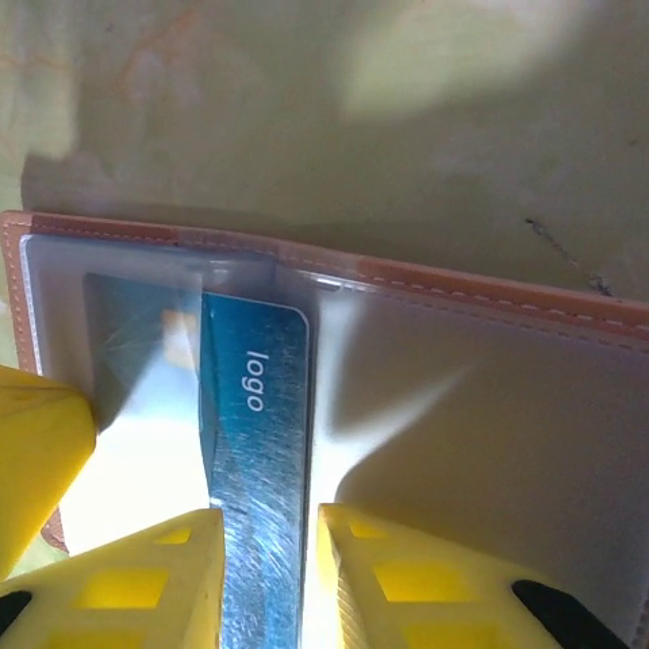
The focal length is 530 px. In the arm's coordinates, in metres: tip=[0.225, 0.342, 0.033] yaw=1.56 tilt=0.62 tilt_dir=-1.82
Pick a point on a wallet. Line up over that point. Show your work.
Wallet: pixel (505, 418)
Going straight down, the gripper lands at: (304, 498)
Error right in the image ≈ 0.033 m
Error up in the image ≈ 0.023 m
Image right, in the arm's axes = (cos(yaw), sin(yaw)) = (cos(1.56), sin(1.56)) = (0.011, 1.000)
Image up, in the arm's axes = (-sin(yaw), cos(yaw)) = (-1.000, 0.011)
Move = error right × image right + error up × image up = 0.033 × (0.011, 1.000) + 0.023 × (-1.000, 0.011) = (-0.023, 0.033) m
Target = tip + move = (0.225, 0.342) + (-0.023, 0.033) = (0.202, 0.375) m
Distance to move = √((-0.023)² + 0.033²) = 0.040 m
Lined up before moving (within 0.02 m)? 0.040 ≥ 0.02, so no
